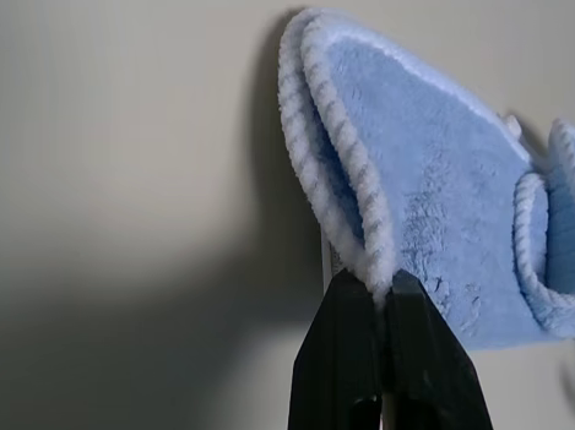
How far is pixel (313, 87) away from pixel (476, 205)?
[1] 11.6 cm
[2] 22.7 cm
[1] 11.6 cm

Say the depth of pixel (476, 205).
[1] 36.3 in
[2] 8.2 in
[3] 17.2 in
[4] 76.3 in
[2] 8.2 in

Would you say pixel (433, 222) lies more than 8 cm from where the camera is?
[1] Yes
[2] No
[1] Yes

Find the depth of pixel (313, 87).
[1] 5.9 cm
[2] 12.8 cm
[2] 12.8 cm

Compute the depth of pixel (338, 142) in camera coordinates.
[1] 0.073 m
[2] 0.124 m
[2] 0.124 m

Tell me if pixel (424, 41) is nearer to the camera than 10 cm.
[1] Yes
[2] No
[2] No

